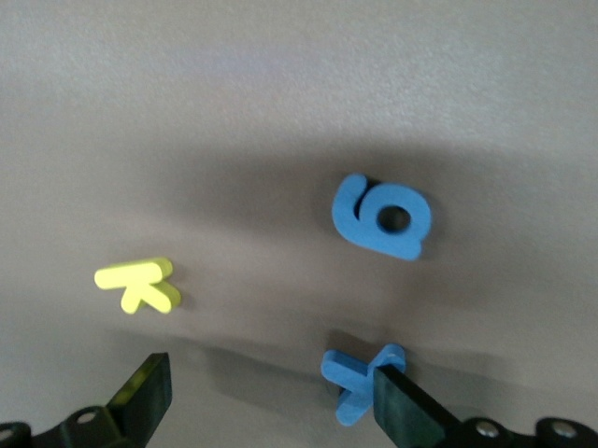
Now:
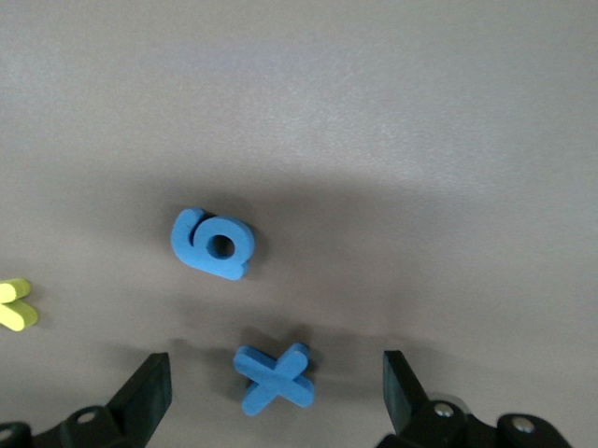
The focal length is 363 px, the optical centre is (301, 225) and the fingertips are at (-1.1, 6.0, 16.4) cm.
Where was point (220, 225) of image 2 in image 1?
[394, 193]
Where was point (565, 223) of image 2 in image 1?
out of view
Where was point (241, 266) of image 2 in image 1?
[419, 242]
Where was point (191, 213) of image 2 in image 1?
[357, 180]
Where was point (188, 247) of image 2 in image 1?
[352, 221]
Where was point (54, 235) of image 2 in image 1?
[197, 211]
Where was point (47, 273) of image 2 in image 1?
[188, 251]
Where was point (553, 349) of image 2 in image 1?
out of view
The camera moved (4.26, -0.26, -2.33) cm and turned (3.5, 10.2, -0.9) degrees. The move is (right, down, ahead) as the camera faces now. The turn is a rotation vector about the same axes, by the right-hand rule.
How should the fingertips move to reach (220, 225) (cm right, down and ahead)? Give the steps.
Same point in image 1: (394, 193)
Lens distortion: small
Without the rotation = (394, 193) rotated by (-3.5, -10.2, 0.9) degrees = (328, 217)
Shift in x = 328 - 220 = 108 px
Pixels from centre = 328 - 301 = 27 px
Depth = (focal length * move right - pixels from centre * move ahead) / shift = (363 * 4.26 - 27 * (-2.33)) / 108 = (1546.38 - (-62.91)) / 108 = 1609.29 / 108 = 14.9 cm
Right of the camera = (x - centre x) * depth / focal length = (220 - 301) * 14.9 / 363 = -3.3 cm
Down from the camera = (y - centre y) * depth / focal length = (225 - 225) * 14.9 / 363 = 0.0 cm
Offset = (right, down, depth) - fingertips = (-3.3, 0.0, 14.9) - (-1.1, 6.0, 16.4) = (-2.2, -6.0, -1.5) cm
Between the fingers? no
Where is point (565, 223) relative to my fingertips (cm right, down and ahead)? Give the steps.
Same point in image 1: out of view, so can't triangulate
Depth by eye: about 15.1 cm
Right of the camera: about 11.2 cm
Down from the camera: about -0.1 cm
Offset = (right, down, depth) - fingertips = (11.2, -0.1, 15.1) - (-1.1, 6.0, 16.4) = (12.3, -6.1, -1.3) cm
Between the fingers? no
